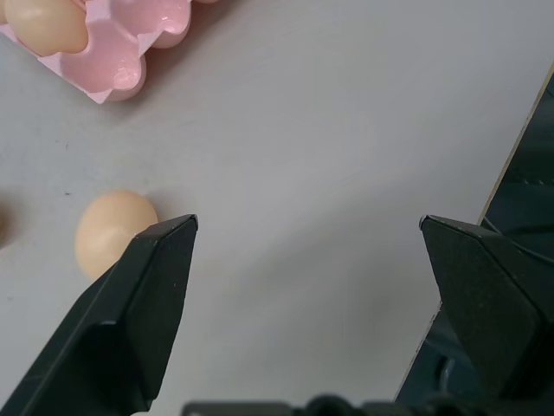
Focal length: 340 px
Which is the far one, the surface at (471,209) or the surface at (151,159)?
surface at (151,159)
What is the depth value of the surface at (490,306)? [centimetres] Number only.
7.1
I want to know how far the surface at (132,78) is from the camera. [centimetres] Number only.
20.3
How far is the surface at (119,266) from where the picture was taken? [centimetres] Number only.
6.9
